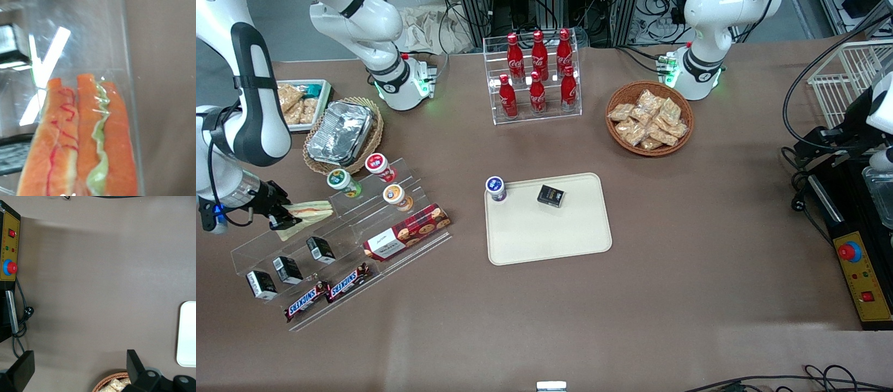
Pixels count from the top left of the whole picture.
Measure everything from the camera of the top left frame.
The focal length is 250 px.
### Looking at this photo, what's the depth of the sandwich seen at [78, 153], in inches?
About 4.6 inches.

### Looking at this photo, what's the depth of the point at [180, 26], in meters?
About 0.329 meters.

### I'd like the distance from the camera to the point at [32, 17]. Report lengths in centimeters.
About 30.1 centimeters.

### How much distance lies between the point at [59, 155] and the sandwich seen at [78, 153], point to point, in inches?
About 0.3 inches.

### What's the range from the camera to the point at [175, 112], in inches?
About 13.4 inches.

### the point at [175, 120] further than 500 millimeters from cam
No.

